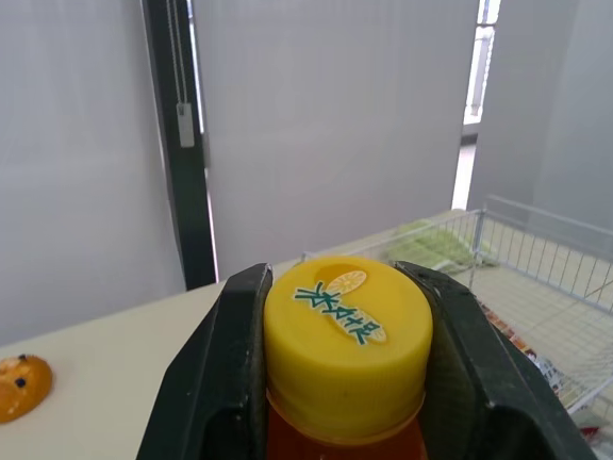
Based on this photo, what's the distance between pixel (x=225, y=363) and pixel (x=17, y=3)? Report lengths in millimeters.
743 mm

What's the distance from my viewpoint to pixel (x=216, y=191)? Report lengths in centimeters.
84.4 cm

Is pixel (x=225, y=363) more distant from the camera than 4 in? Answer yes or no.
no

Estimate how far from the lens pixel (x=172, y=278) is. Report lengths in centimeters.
87.1 cm

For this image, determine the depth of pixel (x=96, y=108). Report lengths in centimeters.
68.7 cm

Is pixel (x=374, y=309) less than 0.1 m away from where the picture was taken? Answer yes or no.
yes

